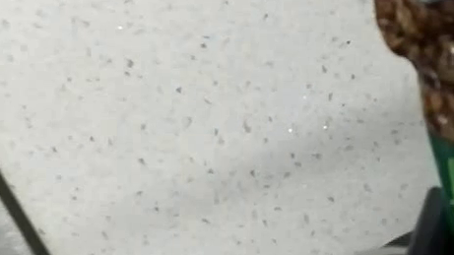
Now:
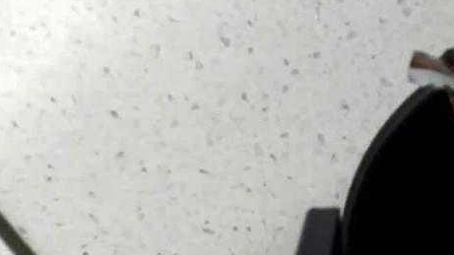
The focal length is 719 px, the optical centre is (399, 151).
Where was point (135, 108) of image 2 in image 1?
[161, 159]
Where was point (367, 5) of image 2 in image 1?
[370, 127]
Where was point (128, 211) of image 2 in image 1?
[136, 235]
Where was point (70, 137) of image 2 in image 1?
[101, 168]
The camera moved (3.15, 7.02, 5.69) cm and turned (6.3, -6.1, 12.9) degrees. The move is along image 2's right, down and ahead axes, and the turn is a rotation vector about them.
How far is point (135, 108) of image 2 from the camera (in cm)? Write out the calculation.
In image 1: (161, 159)
Lens distortion: small
With the camera's turn undone = (161, 159) rotated by (-6.3, 6.1, -12.9) degrees = (257, 280)
Parallax in y = 280 - 108 = 172 px
Pixels from centre = 280 - 151 = 129 px
Depth = (focal length · move down - pixels from centre · move ahead) / parallax = (719 · 7.02 - 129 · 5.69) / 172 = (5047.38 - 734.01) / 172 = 4313.37 / 172 = 25.1 cm
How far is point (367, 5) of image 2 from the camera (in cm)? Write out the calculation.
In image 1: (370, 127)
Lens distortion: small
With the camera's turn undone = (370, 127) rotated by (-6.3, 6.1, -12.9) degrees = (450, 204)
Parallax in y = 204 - 5 = 199 px
Pixels from centre = 204 - 151 = 53 px
Depth = (focal length · move down - pixels from centre · move ahead) / parallax = (719 · 7.02 - 53 · 5.69) / 199 = (5047.38 - 301.57) / 199 = 4745.81 / 199 = 23.8 cm
